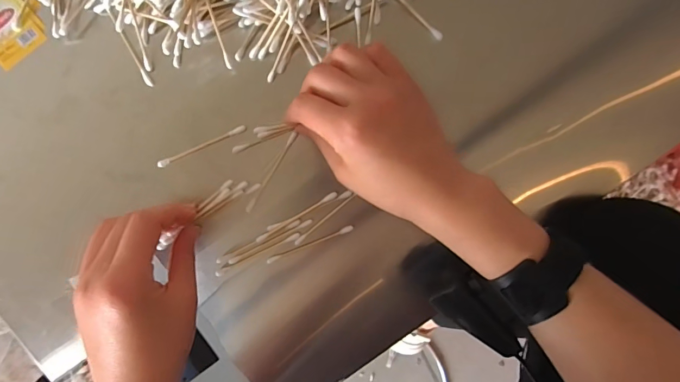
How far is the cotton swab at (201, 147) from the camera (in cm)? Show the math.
Edge pixels: (156, 166), (246, 127)
True size ≈ 7.5 cm
Size in pixels = √((246 - 156)² + (166 - 127)²) = 98 px
Focal length ≈ 400 px
Depth = focal length · true size / size in pixels = 400 · 7.5 / 98 = 30.6 cm
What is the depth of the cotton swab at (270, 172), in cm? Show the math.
Edge pixels: (296, 131), (246, 212)
True size ≈ 7.4 cm
Size in pixels = √((296 - 246)² + (212 - 131)²) = 95 px
Depth = focal length · true size / size in pixels = 400 · 7.4 / 95 = 31.2 cm
